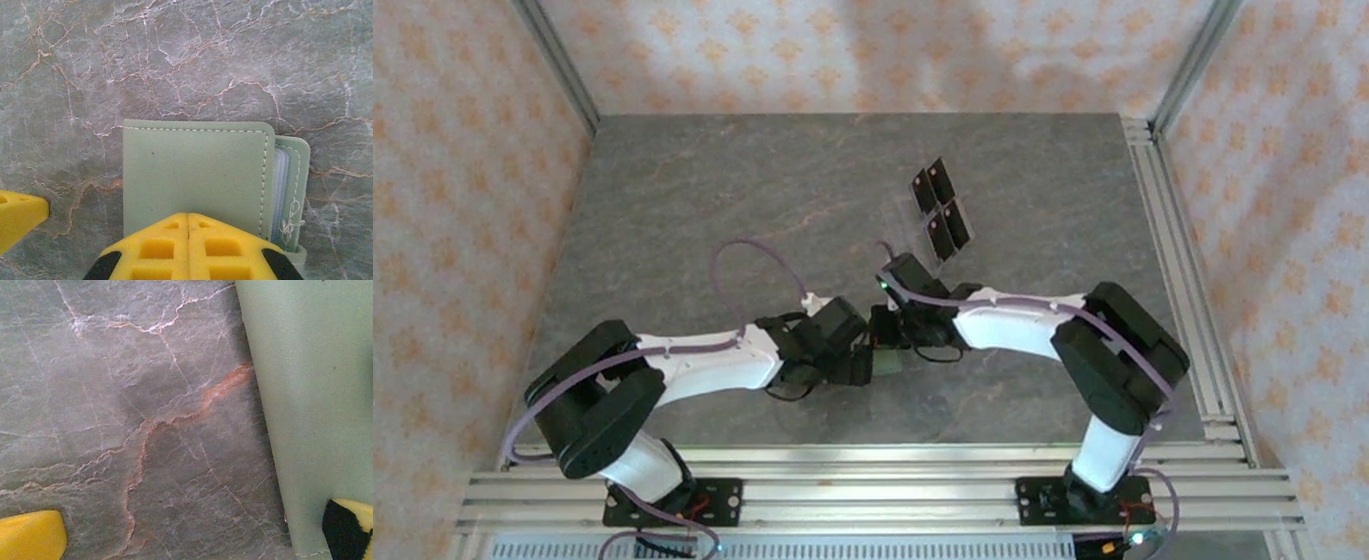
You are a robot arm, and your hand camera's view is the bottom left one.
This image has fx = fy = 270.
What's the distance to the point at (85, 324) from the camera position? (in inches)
3.5 in.
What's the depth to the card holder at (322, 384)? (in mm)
83 mm.
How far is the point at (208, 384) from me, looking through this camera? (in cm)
9.6 cm.
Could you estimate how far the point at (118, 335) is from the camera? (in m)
0.091 m.
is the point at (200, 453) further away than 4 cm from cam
Yep.
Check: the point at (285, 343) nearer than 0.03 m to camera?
Nope.
